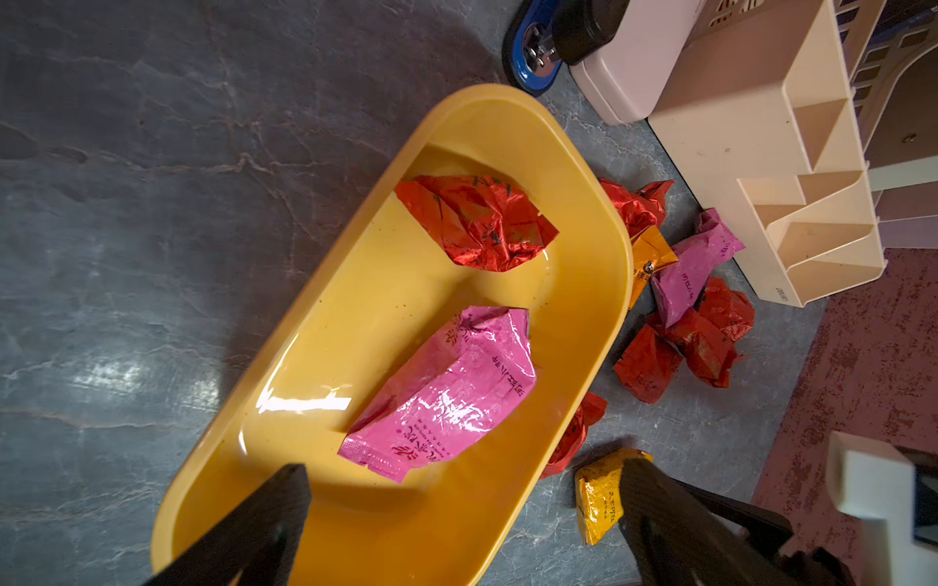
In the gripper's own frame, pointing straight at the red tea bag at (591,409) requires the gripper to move down.
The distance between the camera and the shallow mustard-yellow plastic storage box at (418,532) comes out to 0.212 metres.
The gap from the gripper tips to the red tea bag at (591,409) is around 0.197 metres.
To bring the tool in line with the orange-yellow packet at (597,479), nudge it right.
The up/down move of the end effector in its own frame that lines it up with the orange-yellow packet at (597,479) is 0.192 metres down.
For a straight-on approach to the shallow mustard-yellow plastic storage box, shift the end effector 0.030 metres to the left and 0.138 metres down.
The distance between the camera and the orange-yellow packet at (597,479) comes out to 0.301 metres.
